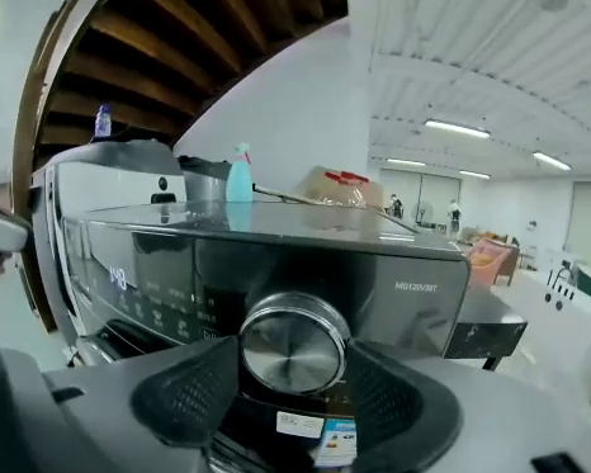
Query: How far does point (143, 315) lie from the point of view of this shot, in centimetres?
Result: 13.6
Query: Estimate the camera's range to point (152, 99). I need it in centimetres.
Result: 108.5
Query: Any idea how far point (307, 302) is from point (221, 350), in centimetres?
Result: 4.9
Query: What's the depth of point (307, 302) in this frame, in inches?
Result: 3.9
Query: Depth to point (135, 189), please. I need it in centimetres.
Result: 51.2
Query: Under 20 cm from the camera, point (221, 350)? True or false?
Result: True
